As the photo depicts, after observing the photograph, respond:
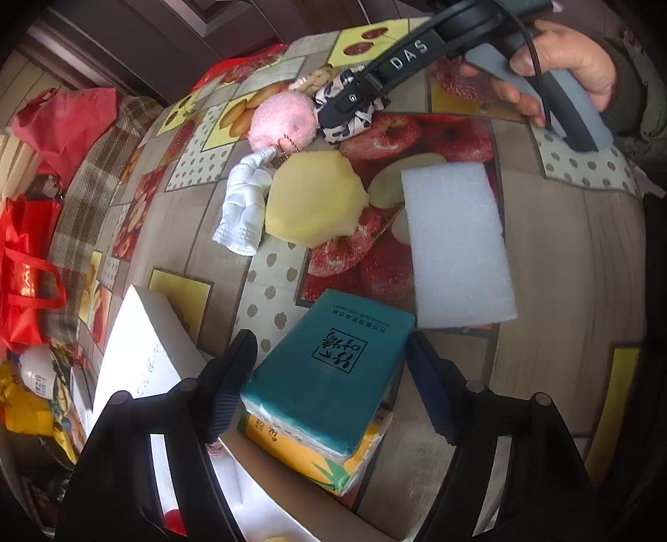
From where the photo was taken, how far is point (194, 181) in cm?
26.2

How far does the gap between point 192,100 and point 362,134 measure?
1.411 ft

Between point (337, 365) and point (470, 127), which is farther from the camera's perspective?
point (470, 127)

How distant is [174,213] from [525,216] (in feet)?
1.10

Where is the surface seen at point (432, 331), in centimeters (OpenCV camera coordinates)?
(5.4, 3.1, 12.6)

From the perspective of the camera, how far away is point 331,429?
75mm

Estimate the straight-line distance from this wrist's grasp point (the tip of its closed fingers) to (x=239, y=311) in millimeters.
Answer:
83

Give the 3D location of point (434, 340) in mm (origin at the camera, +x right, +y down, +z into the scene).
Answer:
(55, 36, 124)

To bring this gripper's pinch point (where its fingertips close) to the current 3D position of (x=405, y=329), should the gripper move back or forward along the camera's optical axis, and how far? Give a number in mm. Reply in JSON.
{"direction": "back", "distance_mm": 20}

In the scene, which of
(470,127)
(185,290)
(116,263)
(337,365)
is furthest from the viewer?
(116,263)

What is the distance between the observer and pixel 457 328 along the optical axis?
121 mm

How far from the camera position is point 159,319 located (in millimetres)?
175

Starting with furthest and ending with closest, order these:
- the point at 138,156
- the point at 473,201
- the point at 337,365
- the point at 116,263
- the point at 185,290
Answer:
the point at 138,156 → the point at 116,263 → the point at 185,290 → the point at 473,201 → the point at 337,365

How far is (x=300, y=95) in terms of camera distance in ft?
0.57

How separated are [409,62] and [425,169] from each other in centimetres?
6.3

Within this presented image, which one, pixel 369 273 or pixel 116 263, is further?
pixel 116 263

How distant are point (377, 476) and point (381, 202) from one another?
0.17 metres

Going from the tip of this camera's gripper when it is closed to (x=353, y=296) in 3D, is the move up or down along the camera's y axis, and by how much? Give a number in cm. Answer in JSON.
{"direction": "up", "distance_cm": 2.3}

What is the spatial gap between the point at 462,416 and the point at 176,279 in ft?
0.83

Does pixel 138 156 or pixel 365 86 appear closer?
pixel 365 86

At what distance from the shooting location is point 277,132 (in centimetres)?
17.1

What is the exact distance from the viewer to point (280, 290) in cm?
16.9

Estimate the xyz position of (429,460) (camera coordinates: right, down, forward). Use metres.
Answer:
(0.054, 0.101, 0.104)

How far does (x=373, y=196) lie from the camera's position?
160 mm

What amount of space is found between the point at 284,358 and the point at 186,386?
41 mm

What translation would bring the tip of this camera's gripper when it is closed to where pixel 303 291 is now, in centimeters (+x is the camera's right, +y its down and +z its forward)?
(-1.6, -2.3, 3.2)

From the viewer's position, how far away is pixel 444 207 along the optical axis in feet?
0.40
